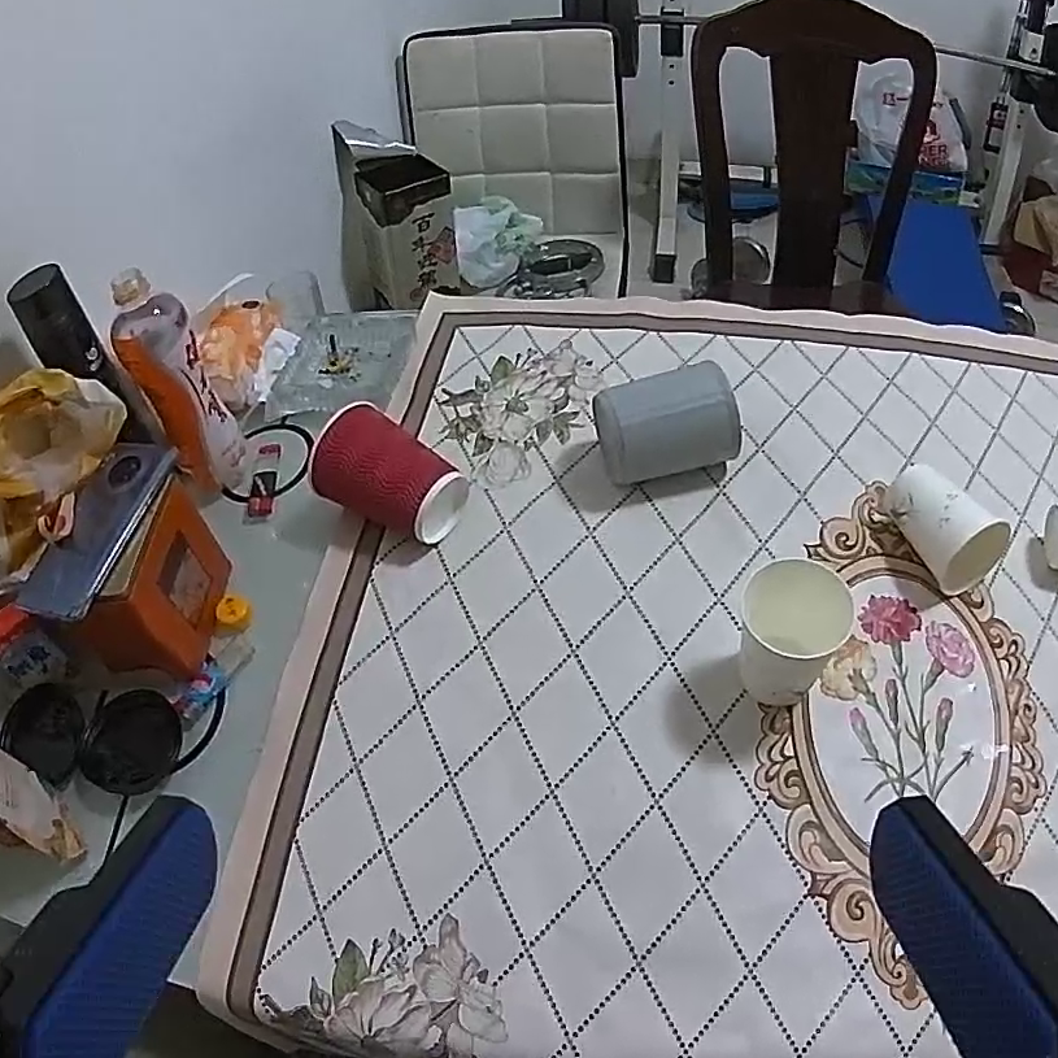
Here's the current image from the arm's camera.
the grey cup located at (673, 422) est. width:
80 mm
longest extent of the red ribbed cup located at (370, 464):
128 mm
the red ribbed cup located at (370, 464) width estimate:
74 mm
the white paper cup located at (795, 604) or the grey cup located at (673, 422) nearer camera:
the white paper cup
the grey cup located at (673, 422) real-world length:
114 mm
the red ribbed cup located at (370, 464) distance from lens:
607 mm
